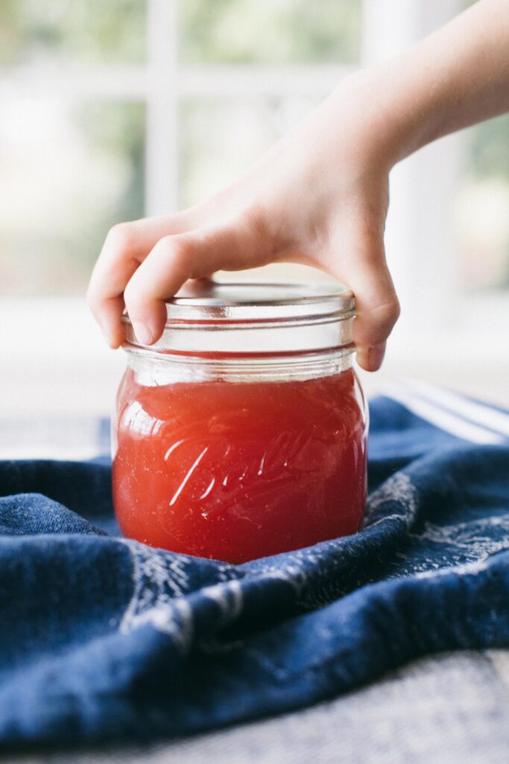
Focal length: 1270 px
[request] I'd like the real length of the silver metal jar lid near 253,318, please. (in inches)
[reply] 3.5 in end to end.
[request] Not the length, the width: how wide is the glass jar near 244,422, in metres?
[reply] Probably around 0.100 m.
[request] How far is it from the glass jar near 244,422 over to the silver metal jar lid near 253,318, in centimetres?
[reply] They're about 4.1 cm apart.
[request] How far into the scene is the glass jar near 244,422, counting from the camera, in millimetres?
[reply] 477 mm or so.
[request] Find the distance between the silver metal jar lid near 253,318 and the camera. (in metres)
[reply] Roughly 0.484 m.
